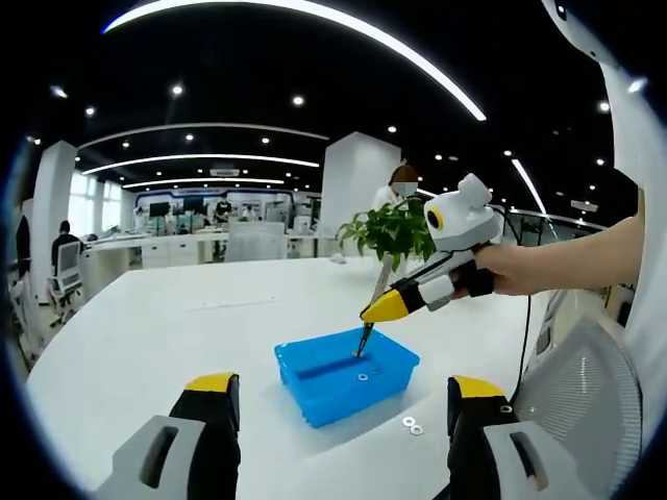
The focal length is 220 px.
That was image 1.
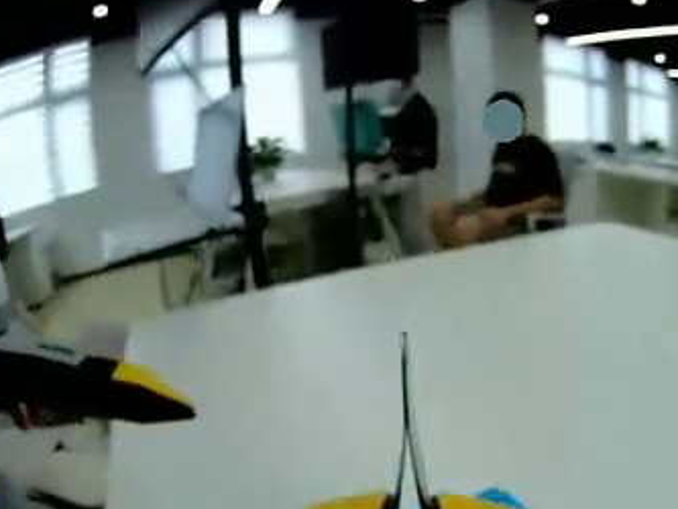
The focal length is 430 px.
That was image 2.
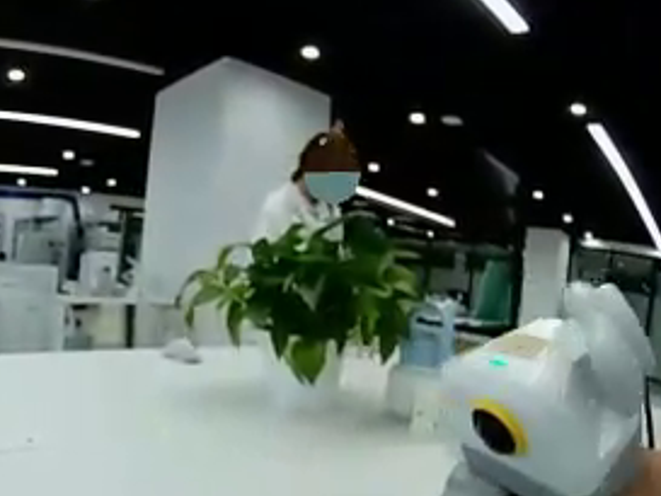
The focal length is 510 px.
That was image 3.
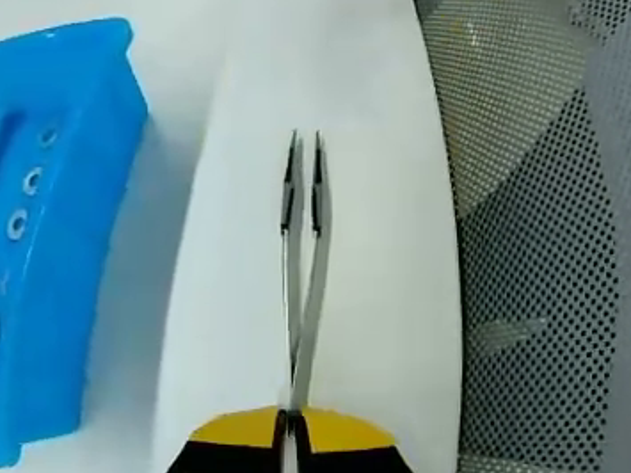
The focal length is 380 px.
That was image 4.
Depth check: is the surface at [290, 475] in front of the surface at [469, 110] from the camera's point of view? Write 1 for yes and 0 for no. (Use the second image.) 1
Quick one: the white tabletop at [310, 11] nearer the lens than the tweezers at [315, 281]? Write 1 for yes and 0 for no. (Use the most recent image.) 0
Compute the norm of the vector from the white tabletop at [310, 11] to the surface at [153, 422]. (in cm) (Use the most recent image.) 22.9
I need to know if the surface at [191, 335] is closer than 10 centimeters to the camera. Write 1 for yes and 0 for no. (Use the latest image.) 0
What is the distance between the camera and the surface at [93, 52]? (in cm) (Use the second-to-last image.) 335.8
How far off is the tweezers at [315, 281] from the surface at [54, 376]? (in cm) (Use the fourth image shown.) 10.2
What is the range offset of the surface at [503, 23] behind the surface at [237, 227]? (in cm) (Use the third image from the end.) 252.8
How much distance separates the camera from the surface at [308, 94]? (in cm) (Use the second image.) 415.0
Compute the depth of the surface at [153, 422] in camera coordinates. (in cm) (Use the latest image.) 11.9
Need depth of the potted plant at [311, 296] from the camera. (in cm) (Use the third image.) 73.4
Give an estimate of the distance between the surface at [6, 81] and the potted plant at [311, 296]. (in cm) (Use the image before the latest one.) 425.7
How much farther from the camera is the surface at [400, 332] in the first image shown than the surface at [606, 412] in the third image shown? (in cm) 29.7
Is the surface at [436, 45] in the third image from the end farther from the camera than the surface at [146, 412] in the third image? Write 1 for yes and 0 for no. 1
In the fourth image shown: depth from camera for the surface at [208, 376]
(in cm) 12.7
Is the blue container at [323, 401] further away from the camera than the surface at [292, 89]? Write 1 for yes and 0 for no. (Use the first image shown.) 0
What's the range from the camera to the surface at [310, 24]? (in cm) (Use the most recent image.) 19.4
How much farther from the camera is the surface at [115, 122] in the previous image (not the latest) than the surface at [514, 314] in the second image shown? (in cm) 407.8
